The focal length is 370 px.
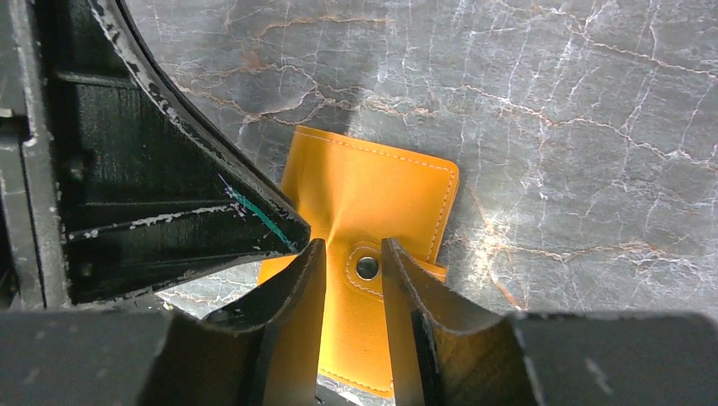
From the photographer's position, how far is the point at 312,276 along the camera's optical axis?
0.104 metres

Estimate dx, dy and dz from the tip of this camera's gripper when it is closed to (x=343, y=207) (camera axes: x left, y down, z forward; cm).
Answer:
(0.5, -1.6, 0.7)

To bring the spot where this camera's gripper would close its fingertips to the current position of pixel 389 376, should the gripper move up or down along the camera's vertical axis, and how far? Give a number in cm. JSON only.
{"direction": "down", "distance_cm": 5.6}

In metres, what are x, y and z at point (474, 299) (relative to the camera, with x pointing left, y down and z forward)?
(-0.052, 0.042, 0.163)

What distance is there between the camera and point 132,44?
82mm

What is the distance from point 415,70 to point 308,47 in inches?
2.03

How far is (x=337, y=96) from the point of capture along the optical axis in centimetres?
17.0

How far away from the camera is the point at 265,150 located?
0.179 meters

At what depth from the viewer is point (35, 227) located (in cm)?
8.6

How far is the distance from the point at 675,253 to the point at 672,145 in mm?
43

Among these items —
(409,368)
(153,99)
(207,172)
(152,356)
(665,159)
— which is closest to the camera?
(152,356)

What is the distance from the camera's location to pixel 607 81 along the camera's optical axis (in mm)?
146

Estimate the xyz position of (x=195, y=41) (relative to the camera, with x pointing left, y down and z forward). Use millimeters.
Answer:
(82, -82, 183)

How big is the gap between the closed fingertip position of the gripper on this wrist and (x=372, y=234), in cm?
1.0

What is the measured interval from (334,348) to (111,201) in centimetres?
10.4

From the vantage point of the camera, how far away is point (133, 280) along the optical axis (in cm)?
10.9

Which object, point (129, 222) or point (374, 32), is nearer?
point (129, 222)

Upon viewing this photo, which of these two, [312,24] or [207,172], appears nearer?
[207,172]

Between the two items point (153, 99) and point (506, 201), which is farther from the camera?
point (506, 201)

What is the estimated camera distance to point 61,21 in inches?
3.05

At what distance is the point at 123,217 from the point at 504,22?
15.9cm

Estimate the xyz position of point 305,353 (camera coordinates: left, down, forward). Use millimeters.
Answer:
(12, 35, 85)

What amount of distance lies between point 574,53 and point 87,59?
166 mm

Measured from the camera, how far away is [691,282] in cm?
14.4

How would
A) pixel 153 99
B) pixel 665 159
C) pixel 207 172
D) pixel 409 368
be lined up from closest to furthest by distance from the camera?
pixel 409 368 < pixel 153 99 < pixel 207 172 < pixel 665 159

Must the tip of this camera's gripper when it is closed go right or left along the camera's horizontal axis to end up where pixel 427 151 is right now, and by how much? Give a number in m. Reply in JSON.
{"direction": "right", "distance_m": 0.032}

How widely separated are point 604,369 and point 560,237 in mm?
139
